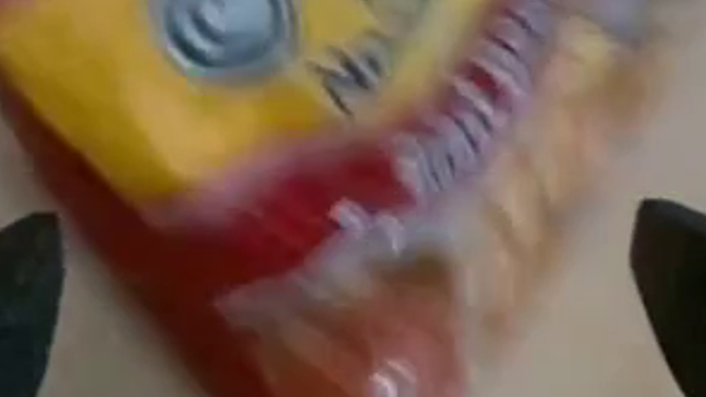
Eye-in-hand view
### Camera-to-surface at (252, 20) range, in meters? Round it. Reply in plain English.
Depth: 0.12 m.

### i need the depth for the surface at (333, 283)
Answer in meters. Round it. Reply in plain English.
Its depth is about 0.13 m.

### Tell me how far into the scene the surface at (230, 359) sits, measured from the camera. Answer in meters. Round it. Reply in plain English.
Its depth is about 0.12 m.

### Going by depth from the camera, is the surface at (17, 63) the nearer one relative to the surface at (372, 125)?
Yes

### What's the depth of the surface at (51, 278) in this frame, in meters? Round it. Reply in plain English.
It's about 0.10 m away.

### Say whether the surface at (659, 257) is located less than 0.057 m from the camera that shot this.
No

